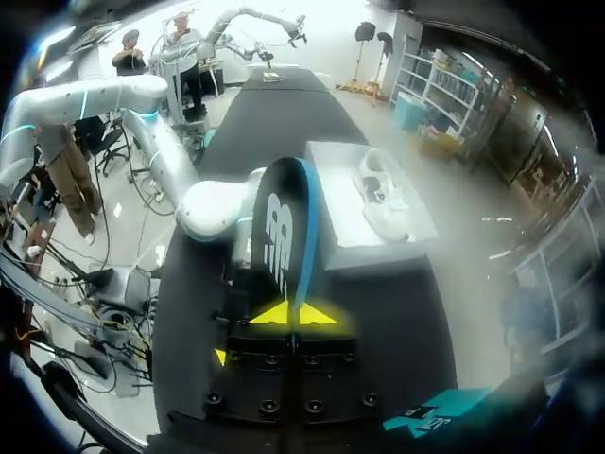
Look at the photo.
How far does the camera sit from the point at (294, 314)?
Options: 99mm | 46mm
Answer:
99mm
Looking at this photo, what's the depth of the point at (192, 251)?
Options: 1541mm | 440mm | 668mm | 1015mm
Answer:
440mm
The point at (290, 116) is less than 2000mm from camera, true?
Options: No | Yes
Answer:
Yes
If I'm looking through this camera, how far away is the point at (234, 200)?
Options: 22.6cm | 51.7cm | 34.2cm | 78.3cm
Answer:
34.2cm
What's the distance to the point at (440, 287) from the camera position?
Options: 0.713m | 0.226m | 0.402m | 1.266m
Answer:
1.266m
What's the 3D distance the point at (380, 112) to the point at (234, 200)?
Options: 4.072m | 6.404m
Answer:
4.072m
